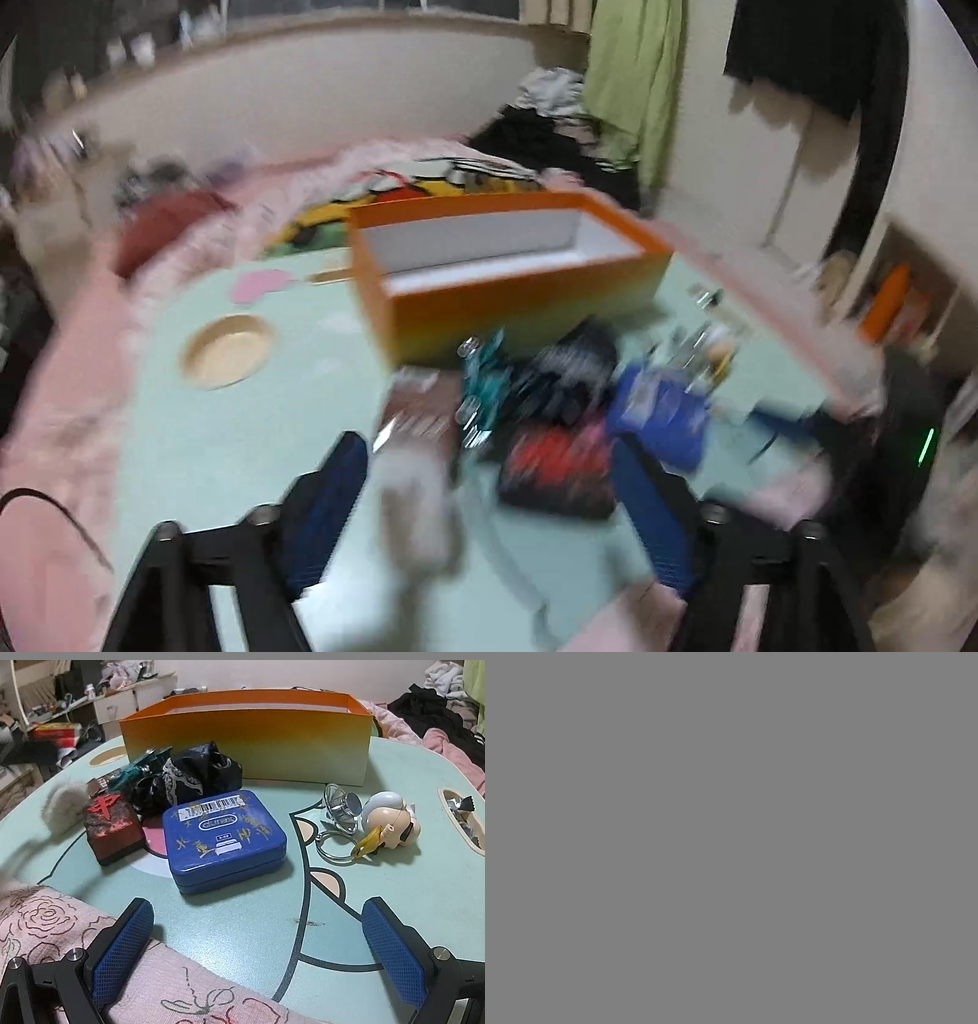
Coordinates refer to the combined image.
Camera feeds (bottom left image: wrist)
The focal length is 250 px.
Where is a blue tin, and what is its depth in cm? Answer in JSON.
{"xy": [222, 839], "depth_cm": 13.5}
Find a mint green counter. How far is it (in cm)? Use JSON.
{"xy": [459, 902], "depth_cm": 11.0}
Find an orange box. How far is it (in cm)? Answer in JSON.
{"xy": [244, 735], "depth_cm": 19.6}
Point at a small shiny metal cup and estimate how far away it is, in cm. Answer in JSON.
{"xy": [342, 808], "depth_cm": 16.5}
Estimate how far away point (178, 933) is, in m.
0.113
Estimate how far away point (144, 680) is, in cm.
130.0
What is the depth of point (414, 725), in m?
0.794
